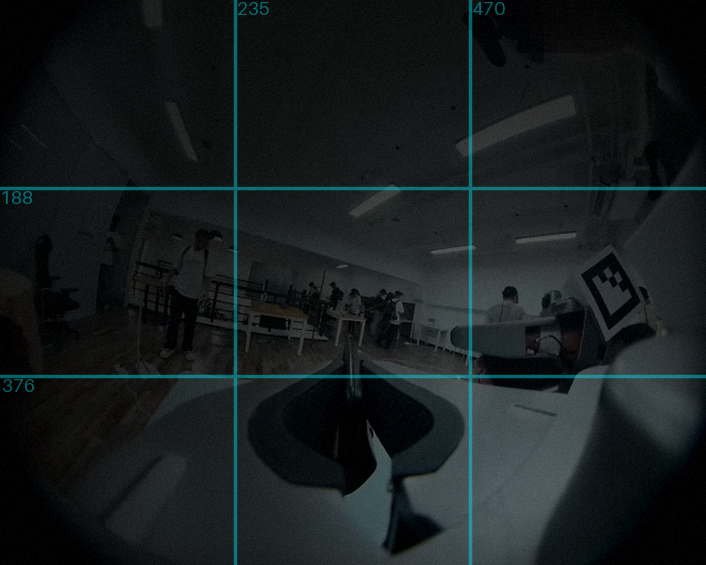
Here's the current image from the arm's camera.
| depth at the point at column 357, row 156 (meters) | 2.4 |
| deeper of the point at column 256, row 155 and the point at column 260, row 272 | point at column 260, row 272 |
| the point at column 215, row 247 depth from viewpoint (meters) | 5.8 |
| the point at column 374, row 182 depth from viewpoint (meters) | 3.0 |
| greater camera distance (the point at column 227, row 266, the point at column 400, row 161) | point at column 227, row 266 |
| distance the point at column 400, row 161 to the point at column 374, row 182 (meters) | 0.7 |
